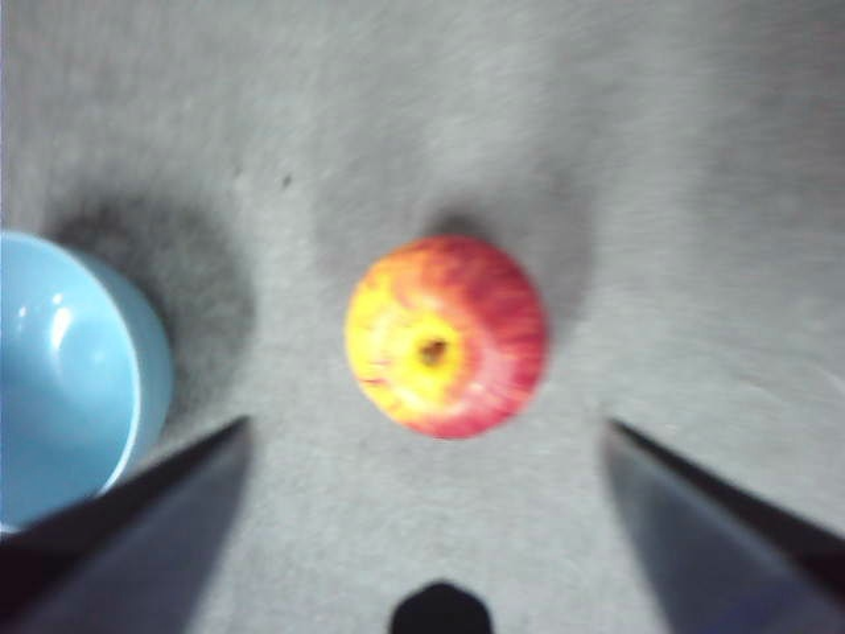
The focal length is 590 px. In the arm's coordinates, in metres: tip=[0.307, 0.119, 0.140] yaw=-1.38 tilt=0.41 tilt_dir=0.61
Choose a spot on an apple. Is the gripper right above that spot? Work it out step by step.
Apple: at (446, 336)
Spot straight below the gripper: (467, 392)
Gap right in the image ~ -0.007 m
Gap up in the image ~ 0.019 m
Image right, in the arm's axes = (cos(yaw), sin(yaw)) = (cos(-1.38), sin(-1.38)) = (0.190, -0.982)
Image up, in the arm's axes = (-sin(yaw), cos(yaw)) = (0.982, 0.190)
Move = gap right * image right + gap up * image up = -0.007 * (0.190, -0.982) + 0.019 * (0.982, 0.190) = (0.017, 0.010) m
Goal = tip + move = (0.307, 0.119) + (0.017, 0.010) = (0.324, 0.129) m
Distance to move = sqrt(0.017**2 + 0.010**2) = 0.01972 m
Lined up (within 0.02 m)? 0.01972 < 0.02, so yes
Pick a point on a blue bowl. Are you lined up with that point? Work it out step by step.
Blue bowl: at (86, 379)
Spot straight below the gripper: (467, 392)
Gap right in the image ~ -0.194 m
Gap up in the image ~ -0.008 m (measured in the arm's xy plane; from this camera angle, the point appears above the landing spot)
Image right, in the arm's axes = (cos(yaw), sin(yaw)) = (cos(-1.38), sin(-1.38)) = (0.190, -0.982)
Image up, in the arm's axes = (-sin(yaw), cos(yaw)) = (0.982, 0.190)
Move = gap right * image right + gap up * image up = -0.194 * (0.190, -0.982) + (-0.008) * (0.982, 0.190) = (-0.045, 0.189) m
Goal = tip + move = (0.307, 0.119) + (-0.045, 0.189) = (0.262, 0.308) m
Distance to move = sqrt((-0.045)**2 + 0.189**2) = 0.194 m
Lined up (within 0.02 m)? 0.194 >= 0.02, so no
